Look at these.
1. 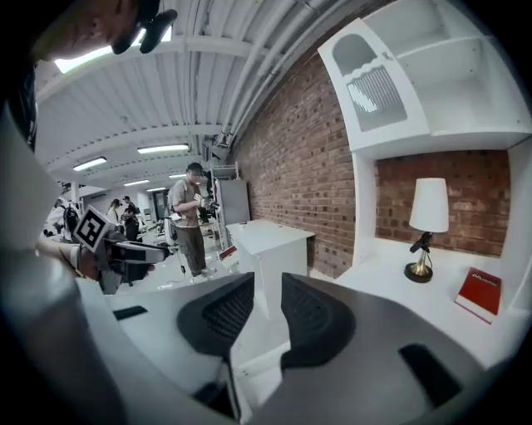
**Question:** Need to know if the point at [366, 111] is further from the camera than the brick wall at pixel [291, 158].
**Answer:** No

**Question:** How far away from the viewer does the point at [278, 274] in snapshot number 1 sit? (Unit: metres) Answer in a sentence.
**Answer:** The point at [278, 274] in snapshot number 1 sits about 0.95 meters away.

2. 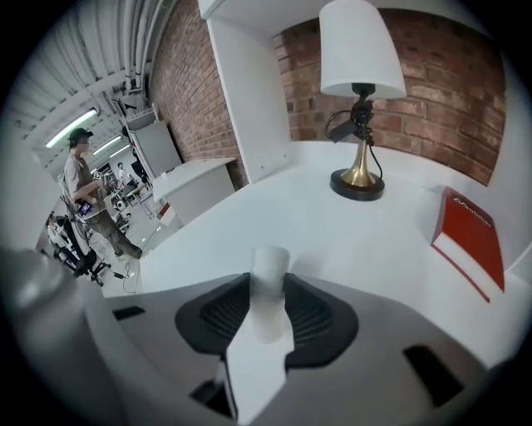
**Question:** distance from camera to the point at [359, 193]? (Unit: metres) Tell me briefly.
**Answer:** Looks like 0.23 meters.

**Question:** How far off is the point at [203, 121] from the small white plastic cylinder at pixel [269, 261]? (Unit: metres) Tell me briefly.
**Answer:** Somewhere around 1.23 meters.

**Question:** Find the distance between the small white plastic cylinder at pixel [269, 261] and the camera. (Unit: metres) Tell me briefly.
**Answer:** About 0.10 meters from the camera.

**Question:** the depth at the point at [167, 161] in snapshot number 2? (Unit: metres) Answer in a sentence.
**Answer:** That's 1.55 meters.

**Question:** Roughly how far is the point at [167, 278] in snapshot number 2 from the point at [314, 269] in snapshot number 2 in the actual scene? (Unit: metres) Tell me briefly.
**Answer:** Estimated: 0.24 meters.

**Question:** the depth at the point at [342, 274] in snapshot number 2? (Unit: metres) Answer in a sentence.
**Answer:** The camera is 0.14 meters from the point at [342, 274] in snapshot number 2.

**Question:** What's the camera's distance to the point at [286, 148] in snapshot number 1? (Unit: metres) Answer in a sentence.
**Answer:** I'd estimate 1.24 meters.

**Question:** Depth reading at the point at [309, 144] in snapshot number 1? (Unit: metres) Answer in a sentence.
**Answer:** The point at [309, 144] in snapshot number 1 sits about 0.97 meters away.

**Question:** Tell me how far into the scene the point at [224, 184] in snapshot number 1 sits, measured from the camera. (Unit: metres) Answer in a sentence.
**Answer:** The camera is 2.12 meters from the point at [224, 184] in snapshot number 1.

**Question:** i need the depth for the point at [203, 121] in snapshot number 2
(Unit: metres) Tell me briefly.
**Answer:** Somewhere near 0.85 meters.

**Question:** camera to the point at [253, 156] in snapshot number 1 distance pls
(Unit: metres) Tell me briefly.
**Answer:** About 2.02 meters.

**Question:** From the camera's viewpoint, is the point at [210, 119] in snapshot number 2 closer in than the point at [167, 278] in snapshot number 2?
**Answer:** No

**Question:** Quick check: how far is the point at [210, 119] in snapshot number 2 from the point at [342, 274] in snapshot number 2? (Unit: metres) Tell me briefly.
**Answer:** About 1.16 meters, straight-line.

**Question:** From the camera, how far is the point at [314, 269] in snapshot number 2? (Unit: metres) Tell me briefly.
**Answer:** 0.15 meters from the camera.

